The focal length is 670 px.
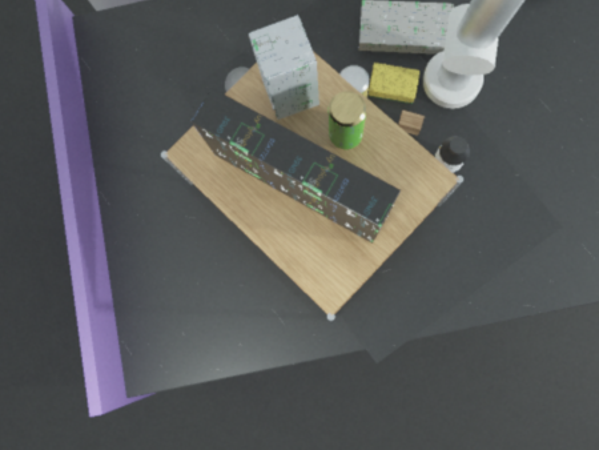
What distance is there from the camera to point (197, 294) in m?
1.257

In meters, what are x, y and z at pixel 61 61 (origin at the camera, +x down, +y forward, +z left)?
(-0.307, 1.234, 0.447)

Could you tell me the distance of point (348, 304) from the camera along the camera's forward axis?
1.239 metres

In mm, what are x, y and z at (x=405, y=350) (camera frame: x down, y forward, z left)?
(335, 1833, -284)

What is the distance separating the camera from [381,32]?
1272 mm

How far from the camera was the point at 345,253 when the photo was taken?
103.6 centimetres

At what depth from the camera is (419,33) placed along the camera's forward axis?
126.7cm

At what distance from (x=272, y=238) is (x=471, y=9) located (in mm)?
453

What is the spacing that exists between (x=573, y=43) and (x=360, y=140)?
544 millimetres

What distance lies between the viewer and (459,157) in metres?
1.169

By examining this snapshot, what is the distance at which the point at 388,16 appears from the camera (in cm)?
127.6

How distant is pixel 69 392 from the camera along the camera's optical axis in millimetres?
1862

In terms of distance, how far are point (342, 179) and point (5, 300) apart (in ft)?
4.596

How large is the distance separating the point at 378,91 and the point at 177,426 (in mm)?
1092

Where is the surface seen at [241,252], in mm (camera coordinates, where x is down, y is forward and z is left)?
(51, 1264, 109)

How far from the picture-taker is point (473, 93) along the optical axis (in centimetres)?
124.7
